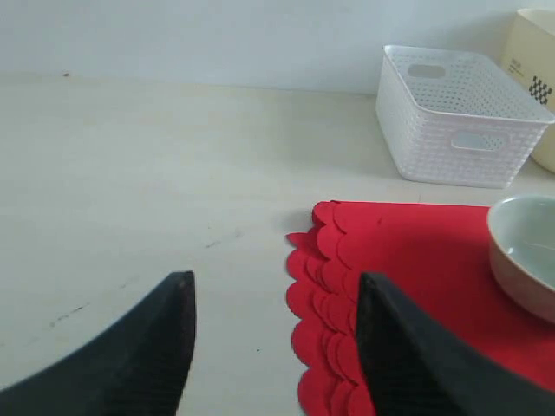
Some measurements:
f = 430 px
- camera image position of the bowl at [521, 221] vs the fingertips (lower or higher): higher
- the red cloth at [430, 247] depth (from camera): 38.8 cm
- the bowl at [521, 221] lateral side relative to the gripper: right
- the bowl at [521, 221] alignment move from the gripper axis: 21.5 cm to the right, 8.9 cm down
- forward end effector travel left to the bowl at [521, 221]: 24.6 cm
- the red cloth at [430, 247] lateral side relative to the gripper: right
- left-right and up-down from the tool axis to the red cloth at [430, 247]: 13.8 cm to the right, 11.4 cm down
